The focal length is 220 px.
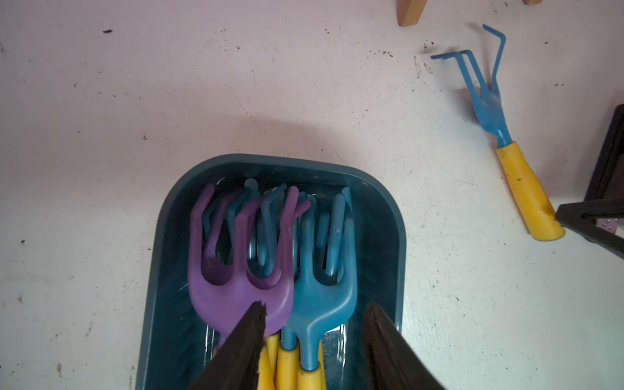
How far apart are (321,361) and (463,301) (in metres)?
0.159

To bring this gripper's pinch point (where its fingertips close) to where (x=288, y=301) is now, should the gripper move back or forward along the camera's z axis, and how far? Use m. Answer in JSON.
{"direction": "forward", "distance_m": 0.043}

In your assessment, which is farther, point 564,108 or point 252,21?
point 564,108

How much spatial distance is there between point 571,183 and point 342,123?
26.9 cm

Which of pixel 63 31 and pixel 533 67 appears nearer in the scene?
pixel 63 31

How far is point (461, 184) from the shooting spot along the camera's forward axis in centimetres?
22.9

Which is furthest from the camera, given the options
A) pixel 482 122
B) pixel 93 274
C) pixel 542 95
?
pixel 542 95

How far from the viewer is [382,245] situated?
6.71 inches

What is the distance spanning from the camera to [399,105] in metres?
0.224

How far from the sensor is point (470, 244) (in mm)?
228

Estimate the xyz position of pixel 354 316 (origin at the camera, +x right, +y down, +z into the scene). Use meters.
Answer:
(0.038, 0.108, 0.202)

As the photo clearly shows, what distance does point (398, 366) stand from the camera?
0.202 feet

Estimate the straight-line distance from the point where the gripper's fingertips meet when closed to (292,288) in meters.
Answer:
0.046

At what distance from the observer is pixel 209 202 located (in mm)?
153

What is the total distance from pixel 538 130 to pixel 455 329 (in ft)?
0.732

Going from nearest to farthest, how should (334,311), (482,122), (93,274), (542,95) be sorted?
1. (334,311)
2. (93,274)
3. (482,122)
4. (542,95)

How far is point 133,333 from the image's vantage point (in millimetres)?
188

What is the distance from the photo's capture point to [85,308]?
0.185 m

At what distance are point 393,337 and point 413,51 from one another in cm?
25.2

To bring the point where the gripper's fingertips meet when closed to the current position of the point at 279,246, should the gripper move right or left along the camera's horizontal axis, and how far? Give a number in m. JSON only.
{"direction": "left", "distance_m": 0.022}

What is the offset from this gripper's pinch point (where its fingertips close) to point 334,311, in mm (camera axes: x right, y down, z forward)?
(15, 28, 57)

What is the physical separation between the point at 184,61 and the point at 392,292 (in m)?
0.256

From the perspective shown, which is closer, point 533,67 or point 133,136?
point 133,136

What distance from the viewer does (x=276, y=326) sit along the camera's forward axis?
14.0cm

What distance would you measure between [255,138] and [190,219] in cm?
9.3

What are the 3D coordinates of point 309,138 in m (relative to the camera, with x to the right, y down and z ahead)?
(-0.003, -0.048, 0.211)

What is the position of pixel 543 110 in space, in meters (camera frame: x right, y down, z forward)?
(0.259, -0.085, 0.244)
